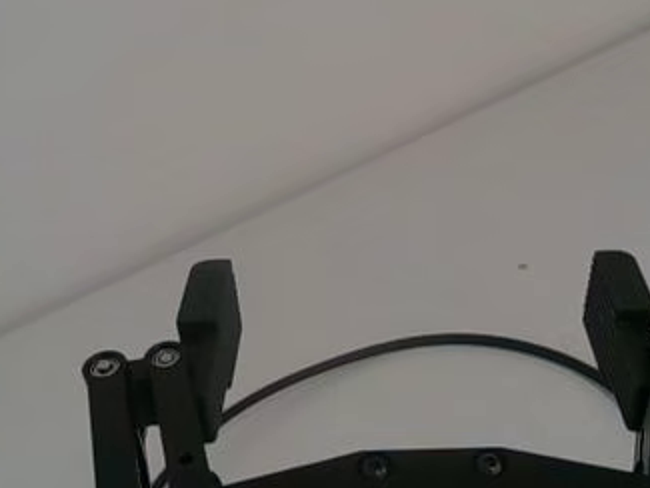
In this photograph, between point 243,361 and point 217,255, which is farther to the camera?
point 217,255

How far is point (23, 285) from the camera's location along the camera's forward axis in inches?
19.70

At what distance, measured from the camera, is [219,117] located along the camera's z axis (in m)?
0.503

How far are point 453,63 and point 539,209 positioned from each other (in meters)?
0.162

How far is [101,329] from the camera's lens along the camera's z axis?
1.548 ft

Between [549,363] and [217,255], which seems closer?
[549,363]

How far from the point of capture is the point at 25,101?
0.450 m

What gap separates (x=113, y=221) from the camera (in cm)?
50.5

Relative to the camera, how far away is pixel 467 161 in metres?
0.514

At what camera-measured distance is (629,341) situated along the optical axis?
0.148 m

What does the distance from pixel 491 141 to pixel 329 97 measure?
4.45 inches

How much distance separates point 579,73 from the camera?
22.69 inches

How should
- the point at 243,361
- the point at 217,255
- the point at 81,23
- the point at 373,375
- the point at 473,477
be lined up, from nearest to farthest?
the point at 473,477 < the point at 373,375 < the point at 243,361 < the point at 81,23 < the point at 217,255

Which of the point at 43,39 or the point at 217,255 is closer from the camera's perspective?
the point at 43,39

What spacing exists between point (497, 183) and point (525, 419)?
0.195 metres

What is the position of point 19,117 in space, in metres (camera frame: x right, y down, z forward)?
(-0.170, -0.071, 0.453)

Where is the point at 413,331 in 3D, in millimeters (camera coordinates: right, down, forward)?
(44, 43, 388)

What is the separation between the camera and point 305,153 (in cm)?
54.1

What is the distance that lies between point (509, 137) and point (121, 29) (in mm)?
253

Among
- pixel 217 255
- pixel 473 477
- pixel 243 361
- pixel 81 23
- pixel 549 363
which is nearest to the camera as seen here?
pixel 473 477

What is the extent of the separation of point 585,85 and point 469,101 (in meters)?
0.085

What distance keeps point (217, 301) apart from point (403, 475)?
0.204 ft

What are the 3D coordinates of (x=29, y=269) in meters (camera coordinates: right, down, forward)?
(-0.180, 0.015, 0.497)
